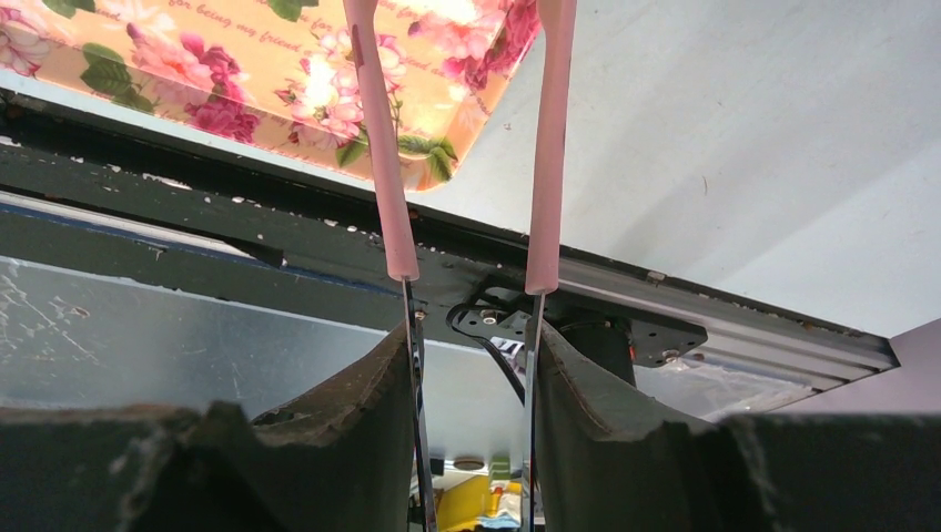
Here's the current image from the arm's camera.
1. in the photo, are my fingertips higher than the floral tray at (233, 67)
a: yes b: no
b: no
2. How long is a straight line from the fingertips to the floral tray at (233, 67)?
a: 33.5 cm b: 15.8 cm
b: 15.8 cm
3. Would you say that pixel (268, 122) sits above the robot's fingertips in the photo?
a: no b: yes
b: yes
